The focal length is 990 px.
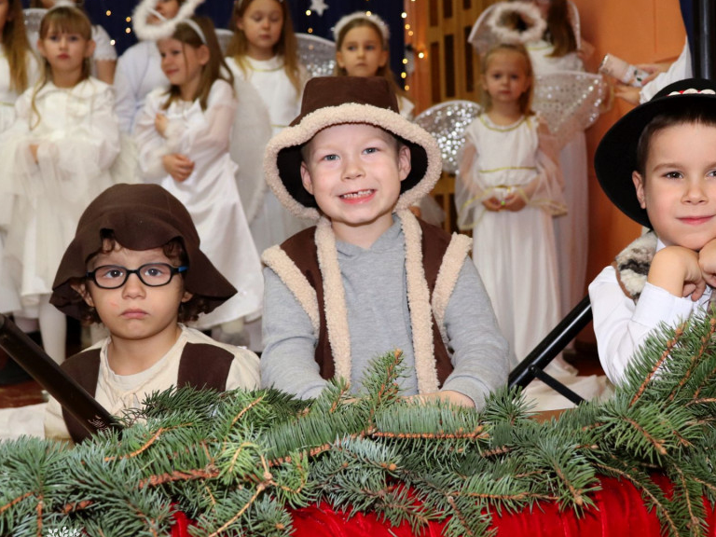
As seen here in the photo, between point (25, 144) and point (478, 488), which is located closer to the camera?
point (478, 488)

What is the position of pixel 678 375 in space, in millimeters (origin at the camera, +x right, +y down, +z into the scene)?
(298, 99, 911)

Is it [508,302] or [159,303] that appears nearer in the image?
[159,303]

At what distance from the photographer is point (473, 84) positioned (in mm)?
6270

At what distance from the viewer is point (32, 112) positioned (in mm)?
4907

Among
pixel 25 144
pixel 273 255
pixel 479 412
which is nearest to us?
pixel 479 412

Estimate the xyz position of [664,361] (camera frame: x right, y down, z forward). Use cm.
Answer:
(29, 9, 93)

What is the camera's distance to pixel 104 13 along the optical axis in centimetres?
665

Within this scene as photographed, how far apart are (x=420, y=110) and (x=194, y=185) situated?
2.17 m

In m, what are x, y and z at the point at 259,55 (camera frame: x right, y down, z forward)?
(-0.55, -1.19, 5.49)

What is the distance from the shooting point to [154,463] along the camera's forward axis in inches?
32.0

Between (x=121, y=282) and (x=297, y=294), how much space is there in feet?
1.15

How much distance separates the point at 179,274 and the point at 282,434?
1179mm

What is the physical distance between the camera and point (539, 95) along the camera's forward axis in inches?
210

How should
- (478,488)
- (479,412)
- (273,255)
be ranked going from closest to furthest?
(478,488) < (479,412) < (273,255)

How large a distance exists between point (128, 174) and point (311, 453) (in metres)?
4.48

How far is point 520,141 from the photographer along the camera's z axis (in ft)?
16.5

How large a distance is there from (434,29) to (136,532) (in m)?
6.23

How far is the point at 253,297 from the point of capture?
195 inches

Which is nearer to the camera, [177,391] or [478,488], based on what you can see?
[478,488]

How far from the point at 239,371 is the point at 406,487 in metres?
1.17

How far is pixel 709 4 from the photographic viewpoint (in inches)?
91.5

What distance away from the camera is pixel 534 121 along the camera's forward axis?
5.08m
